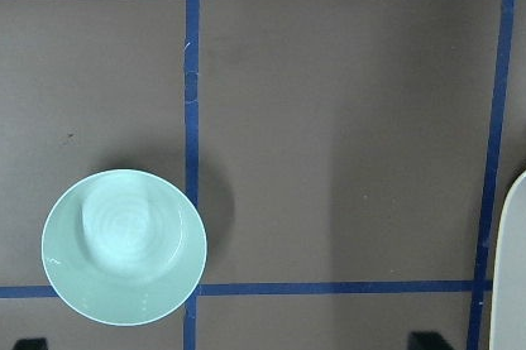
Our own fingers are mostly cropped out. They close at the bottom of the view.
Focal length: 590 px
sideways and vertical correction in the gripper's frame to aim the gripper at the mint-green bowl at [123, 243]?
left by 59 millimeters, then down by 62 millimeters
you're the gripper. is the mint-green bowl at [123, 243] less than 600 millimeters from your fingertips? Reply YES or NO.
YES
